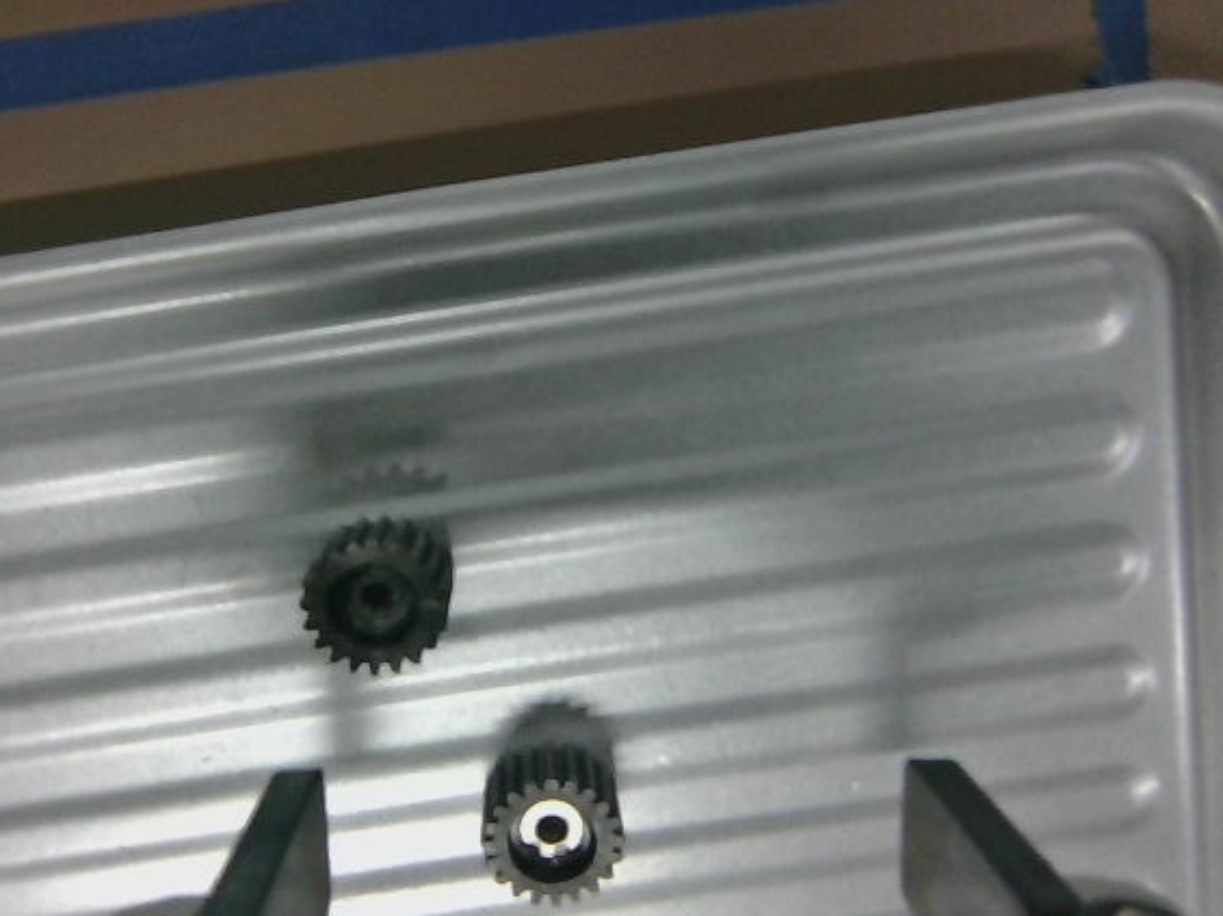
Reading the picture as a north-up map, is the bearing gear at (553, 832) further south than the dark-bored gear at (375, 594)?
yes
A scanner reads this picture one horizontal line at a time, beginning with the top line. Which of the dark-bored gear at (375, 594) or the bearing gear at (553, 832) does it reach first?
the dark-bored gear
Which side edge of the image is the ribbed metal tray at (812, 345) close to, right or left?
right
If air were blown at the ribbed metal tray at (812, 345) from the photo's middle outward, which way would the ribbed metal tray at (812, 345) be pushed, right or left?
right
